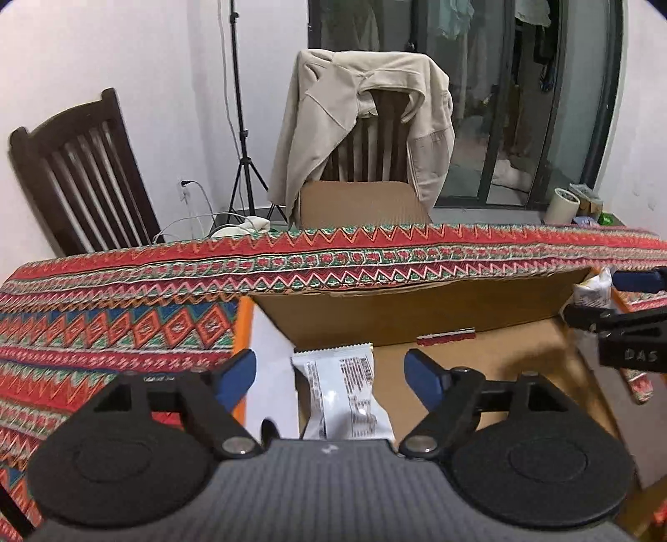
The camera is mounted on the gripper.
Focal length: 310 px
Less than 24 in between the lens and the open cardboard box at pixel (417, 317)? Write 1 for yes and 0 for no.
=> 1
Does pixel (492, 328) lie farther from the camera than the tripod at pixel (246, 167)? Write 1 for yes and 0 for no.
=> 0
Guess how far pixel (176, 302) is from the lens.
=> ~301 mm.
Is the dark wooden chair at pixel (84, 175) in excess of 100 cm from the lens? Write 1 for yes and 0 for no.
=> 0
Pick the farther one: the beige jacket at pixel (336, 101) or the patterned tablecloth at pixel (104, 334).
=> The beige jacket.
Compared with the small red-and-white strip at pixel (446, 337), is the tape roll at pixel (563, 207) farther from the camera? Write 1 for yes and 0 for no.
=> 1
